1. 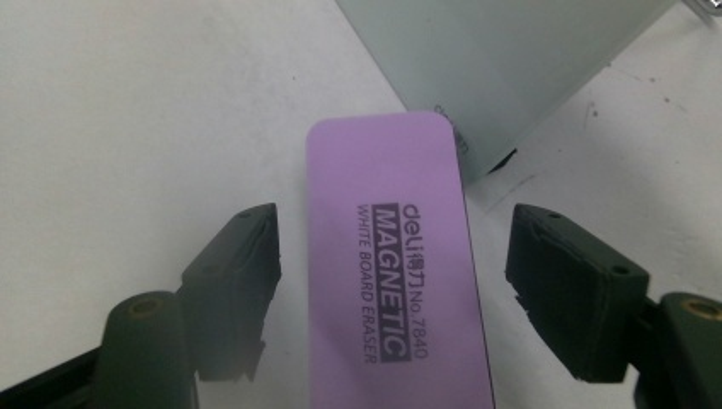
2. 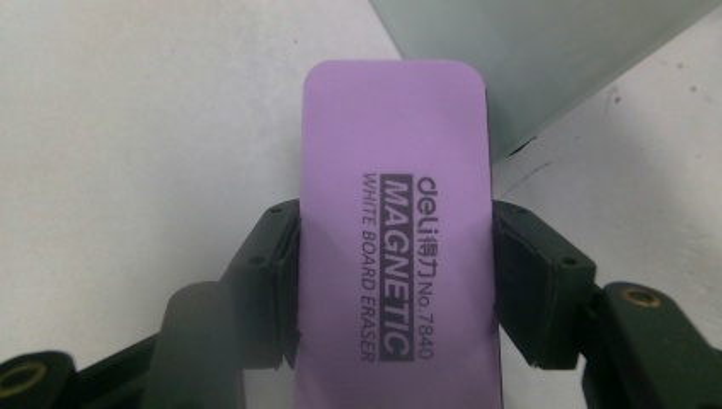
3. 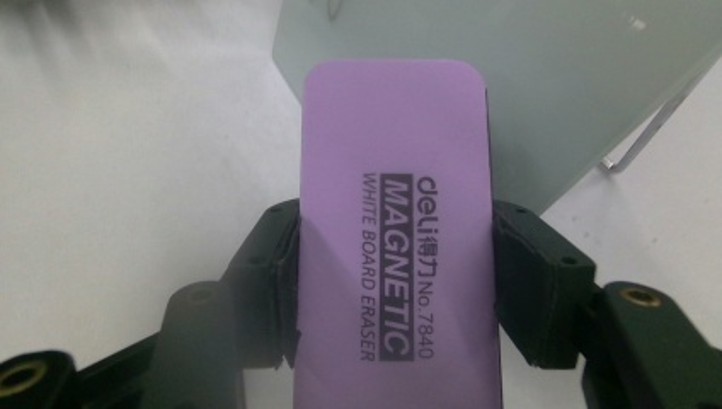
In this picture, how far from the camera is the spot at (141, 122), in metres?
0.24 metres
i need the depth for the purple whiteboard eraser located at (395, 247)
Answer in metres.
0.09 metres
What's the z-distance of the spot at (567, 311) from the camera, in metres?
0.07 metres
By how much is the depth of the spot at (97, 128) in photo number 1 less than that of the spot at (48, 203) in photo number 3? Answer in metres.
0.04 metres
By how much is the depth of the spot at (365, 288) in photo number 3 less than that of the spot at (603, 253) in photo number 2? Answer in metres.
0.04 metres
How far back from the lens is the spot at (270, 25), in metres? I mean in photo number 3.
0.29 metres
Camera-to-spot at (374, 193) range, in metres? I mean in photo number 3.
0.09 metres
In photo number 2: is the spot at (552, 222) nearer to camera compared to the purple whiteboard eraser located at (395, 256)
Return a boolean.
false
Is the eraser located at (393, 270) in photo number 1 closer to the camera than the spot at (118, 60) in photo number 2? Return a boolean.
true
